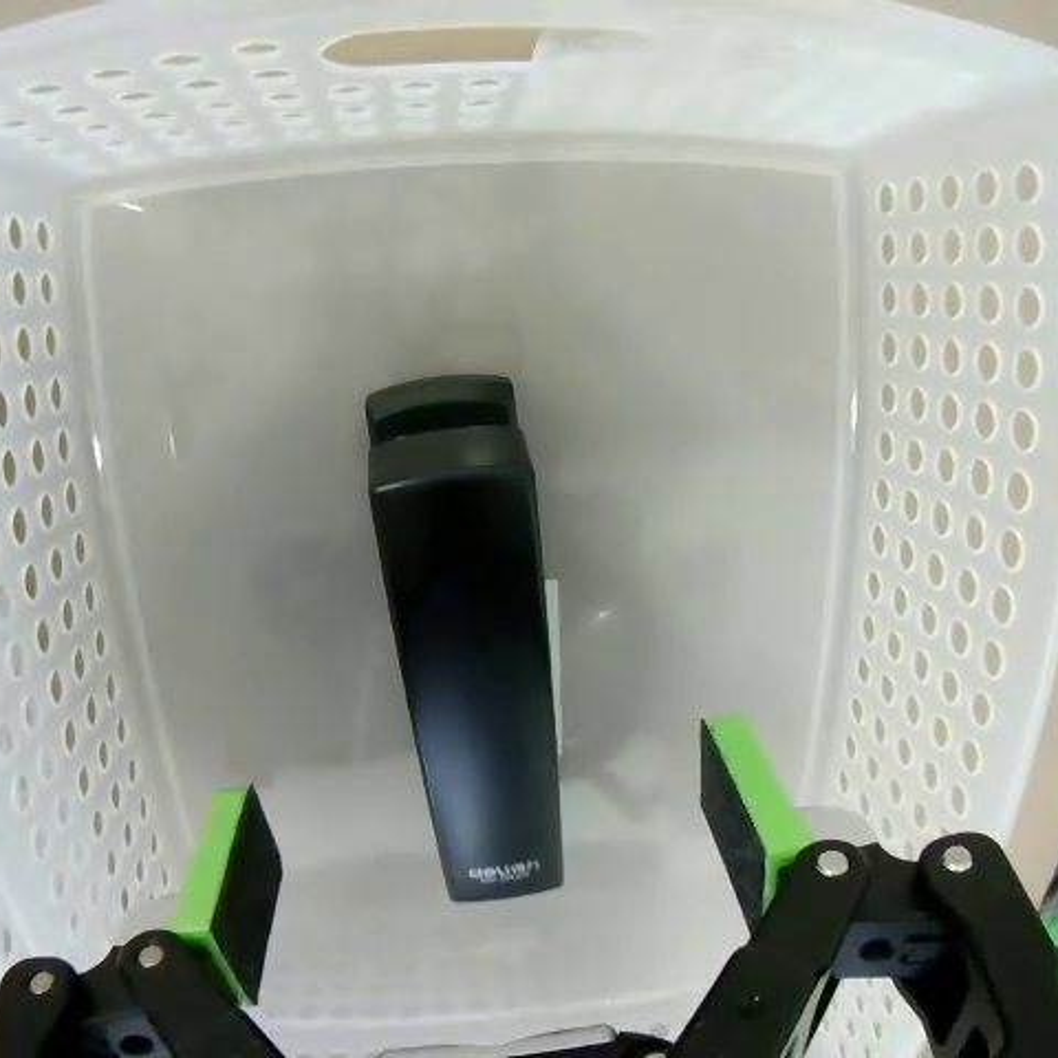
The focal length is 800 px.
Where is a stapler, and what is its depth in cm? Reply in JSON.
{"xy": [463, 638], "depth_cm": 14.2}
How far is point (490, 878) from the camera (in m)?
0.171
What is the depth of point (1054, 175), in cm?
10.5
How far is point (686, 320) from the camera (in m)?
0.176
